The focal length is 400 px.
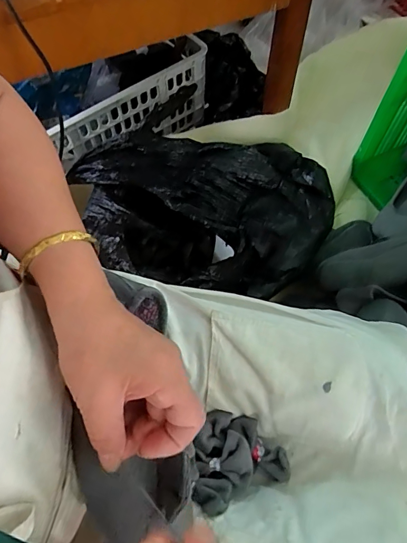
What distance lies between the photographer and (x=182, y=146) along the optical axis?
703 millimetres

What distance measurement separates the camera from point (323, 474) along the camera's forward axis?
1.361ft

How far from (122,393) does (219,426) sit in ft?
0.55

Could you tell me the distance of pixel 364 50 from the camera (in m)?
1.14

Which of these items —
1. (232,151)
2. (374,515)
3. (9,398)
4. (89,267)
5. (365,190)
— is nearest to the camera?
(9,398)

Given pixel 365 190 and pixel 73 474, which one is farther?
pixel 365 190

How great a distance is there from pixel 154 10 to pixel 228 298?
1.272ft

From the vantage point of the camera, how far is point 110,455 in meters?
0.28

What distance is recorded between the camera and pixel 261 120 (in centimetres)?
81.2

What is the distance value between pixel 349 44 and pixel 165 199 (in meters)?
0.84

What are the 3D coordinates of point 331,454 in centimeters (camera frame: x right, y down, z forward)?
(12.7, 17.9, 41.2)

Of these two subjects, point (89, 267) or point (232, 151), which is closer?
point (89, 267)

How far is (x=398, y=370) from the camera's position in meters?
0.40

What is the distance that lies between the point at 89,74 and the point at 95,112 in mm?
112

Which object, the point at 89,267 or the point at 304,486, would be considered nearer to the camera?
the point at 89,267

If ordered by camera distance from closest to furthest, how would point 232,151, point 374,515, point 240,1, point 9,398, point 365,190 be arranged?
1. point 9,398
2. point 374,515
3. point 240,1
4. point 232,151
5. point 365,190

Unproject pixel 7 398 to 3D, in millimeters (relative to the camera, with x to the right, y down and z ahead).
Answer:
(-117, 75, 247)

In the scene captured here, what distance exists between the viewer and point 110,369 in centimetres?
25.5

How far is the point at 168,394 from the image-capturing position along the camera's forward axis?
26.6 centimetres

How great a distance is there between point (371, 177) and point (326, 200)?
0.824ft

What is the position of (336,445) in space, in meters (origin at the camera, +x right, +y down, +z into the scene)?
(0.131, 0.169, 0.409)

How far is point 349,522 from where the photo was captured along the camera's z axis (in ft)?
1.20

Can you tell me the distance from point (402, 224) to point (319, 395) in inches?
23.71
